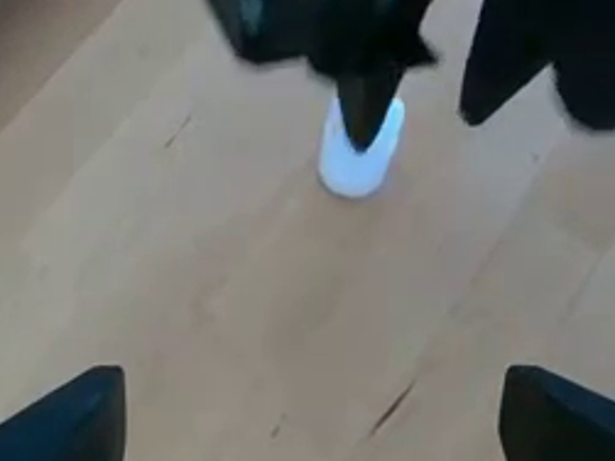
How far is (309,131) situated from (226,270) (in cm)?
8.6

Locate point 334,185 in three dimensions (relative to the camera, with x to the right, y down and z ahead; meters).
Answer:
(0.012, -0.022, 0.392)

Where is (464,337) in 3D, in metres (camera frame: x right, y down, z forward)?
(0.072, 0.050, 0.377)

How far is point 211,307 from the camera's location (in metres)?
0.37

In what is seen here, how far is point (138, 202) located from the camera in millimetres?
390

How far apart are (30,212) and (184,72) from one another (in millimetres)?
109

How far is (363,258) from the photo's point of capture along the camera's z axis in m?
0.39

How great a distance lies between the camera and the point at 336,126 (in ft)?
1.16

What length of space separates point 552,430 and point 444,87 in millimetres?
351

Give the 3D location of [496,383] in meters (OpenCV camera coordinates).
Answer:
(0.086, 0.071, 0.369)

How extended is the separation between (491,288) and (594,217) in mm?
66

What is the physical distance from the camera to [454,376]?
0.37 metres

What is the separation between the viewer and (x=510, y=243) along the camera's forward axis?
15.57 inches

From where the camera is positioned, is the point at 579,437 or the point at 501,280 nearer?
the point at 579,437

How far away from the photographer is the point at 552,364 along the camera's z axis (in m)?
0.38

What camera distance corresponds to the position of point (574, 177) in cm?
41.2

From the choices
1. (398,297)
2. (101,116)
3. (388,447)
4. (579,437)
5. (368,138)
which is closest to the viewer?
(579,437)

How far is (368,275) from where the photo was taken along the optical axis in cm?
38.4

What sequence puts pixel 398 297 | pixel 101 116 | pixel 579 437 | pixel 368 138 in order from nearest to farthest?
pixel 579 437, pixel 368 138, pixel 398 297, pixel 101 116

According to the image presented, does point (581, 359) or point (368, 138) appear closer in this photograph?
point (368, 138)

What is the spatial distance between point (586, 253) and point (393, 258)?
0.09 metres

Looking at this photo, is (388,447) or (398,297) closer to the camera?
(388,447)

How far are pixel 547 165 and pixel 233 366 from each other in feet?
0.62
